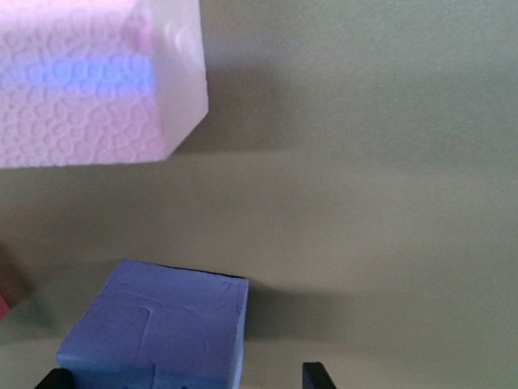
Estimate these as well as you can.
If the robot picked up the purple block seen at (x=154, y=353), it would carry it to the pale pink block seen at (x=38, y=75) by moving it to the left in the frame.
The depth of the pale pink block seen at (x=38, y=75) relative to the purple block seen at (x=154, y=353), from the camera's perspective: closer.
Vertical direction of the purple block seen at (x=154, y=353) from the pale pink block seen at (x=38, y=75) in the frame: down
